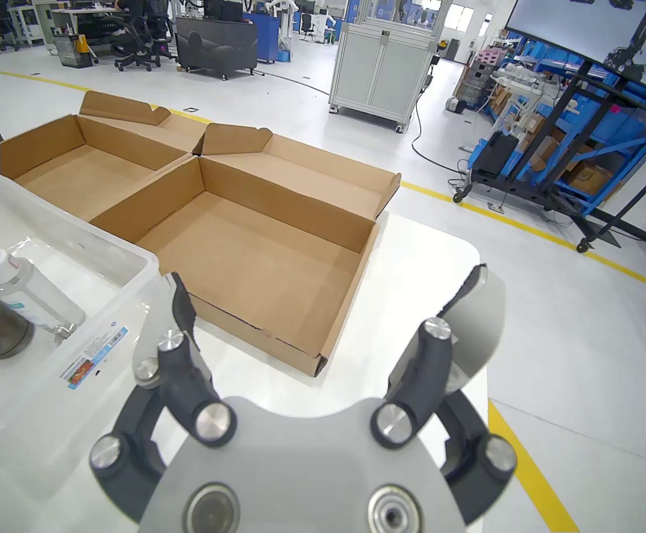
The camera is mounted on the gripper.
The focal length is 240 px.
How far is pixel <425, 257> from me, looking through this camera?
1.4 feet
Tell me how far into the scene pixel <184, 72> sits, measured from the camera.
9.4 feet
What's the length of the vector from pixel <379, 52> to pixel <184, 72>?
7.9 feet
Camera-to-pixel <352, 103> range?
7.8 feet
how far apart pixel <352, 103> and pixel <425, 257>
8.2 feet
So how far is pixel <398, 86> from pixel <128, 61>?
10.7 feet
